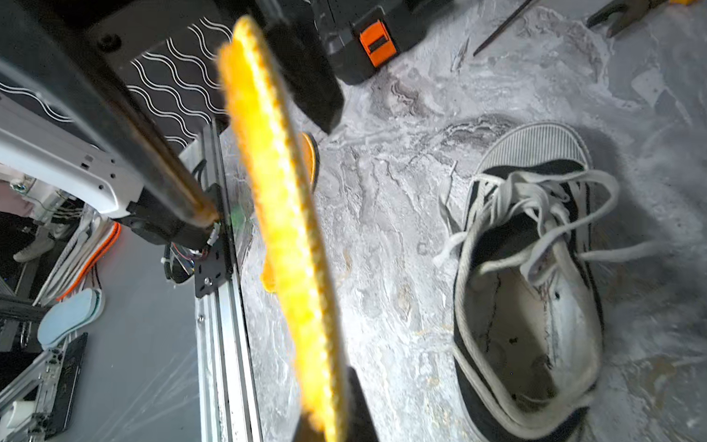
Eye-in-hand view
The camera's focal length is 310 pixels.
In this photo, of the spot at (691, 354) and the spot at (651, 41), the more distant one is the spot at (651, 41).
In camera coordinates, the spot at (443, 228) has a depth of 0.32 meters.
The z-distance from the camera to the spot at (664, 112) is 0.27 meters.
Of the two, the spot at (80, 315) and the spot at (398, 14), the farther is the spot at (80, 315).
From where the picture was taken, the spot at (331, 193) is about 0.42 meters away.
